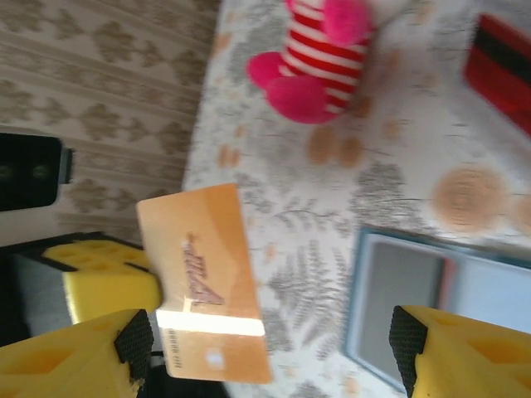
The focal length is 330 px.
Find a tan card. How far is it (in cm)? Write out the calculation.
Pixel: (203, 283)
Edge pixels: (186, 191), (221, 381)
Apparent span = sqrt((221 - 186)**2 + (381 - 191)**2) = 193 px
Real span ~ 8.6 cm
Distance from the camera = focal length * real span / apparent span = 330 * 8.6 / 193 = 14.7 cm
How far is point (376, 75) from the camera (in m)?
0.267
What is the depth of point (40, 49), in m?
0.511
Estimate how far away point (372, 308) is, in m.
0.234
